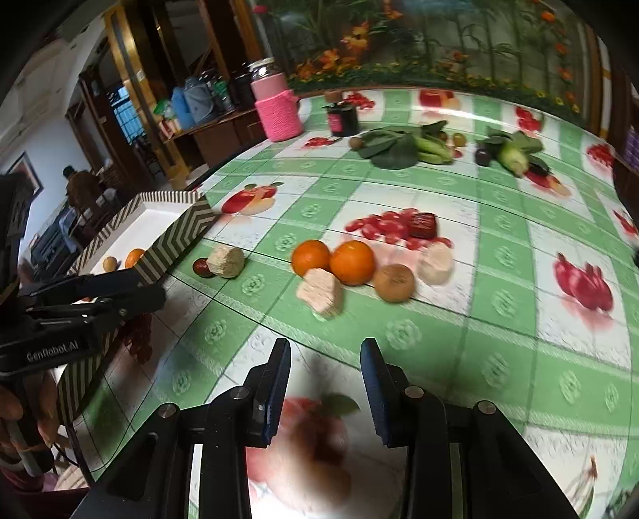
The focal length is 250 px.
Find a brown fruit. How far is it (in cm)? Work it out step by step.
Position in the image: (393, 282)
Opposite edges: (392, 264), (396, 302)
Apparent size = √((396 − 392)² + (302 − 264)²) = 38 px
Real size ≈ 2.5 cm
Depth = focal length × real size ÷ apparent size = 250 × 2.5 ÷ 38 = 16.4 cm
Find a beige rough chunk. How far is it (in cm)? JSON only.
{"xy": [225, 260], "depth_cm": 19.6}
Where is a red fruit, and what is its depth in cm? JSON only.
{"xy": [356, 224], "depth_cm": 22.4}
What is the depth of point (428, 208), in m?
0.219
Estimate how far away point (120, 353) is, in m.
0.185
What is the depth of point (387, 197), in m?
0.242
